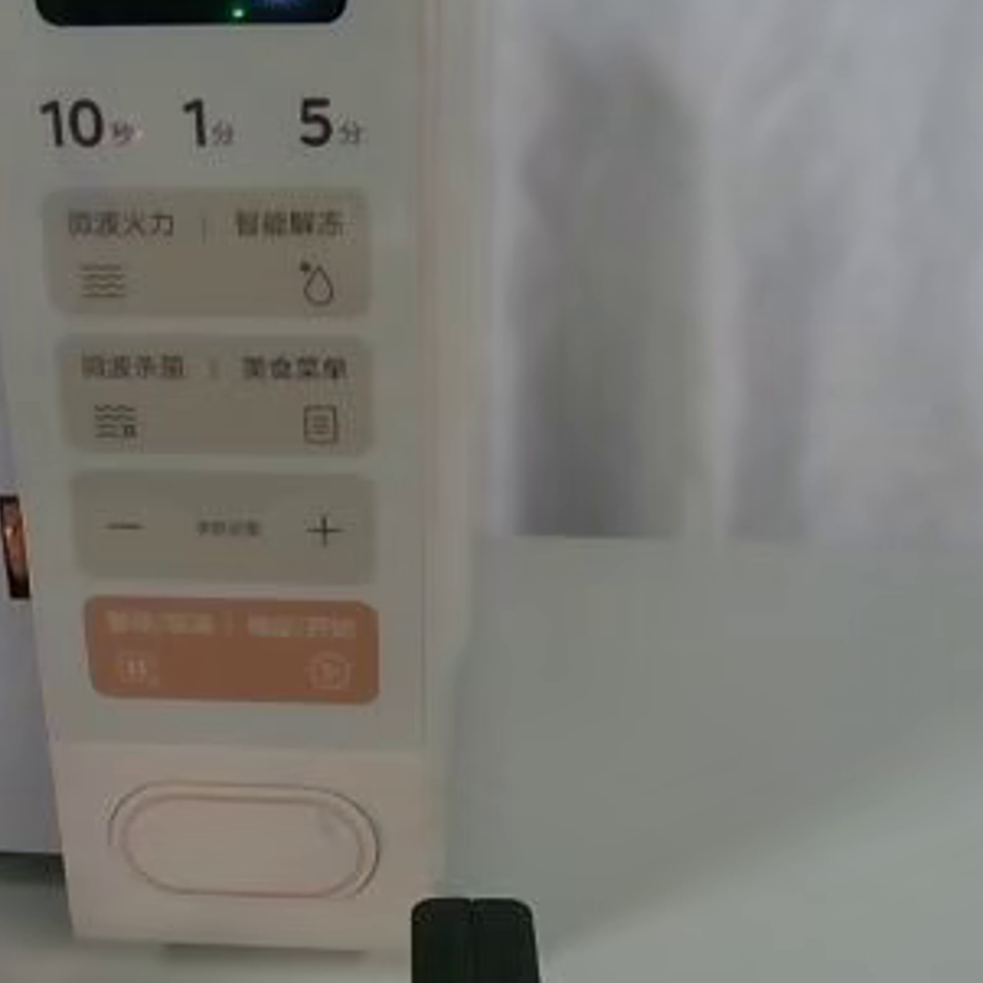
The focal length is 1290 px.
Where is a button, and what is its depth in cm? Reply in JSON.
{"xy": [236, 840], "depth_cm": 27.5}
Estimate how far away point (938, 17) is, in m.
0.535
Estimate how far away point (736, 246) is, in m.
0.575
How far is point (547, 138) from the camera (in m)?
0.565
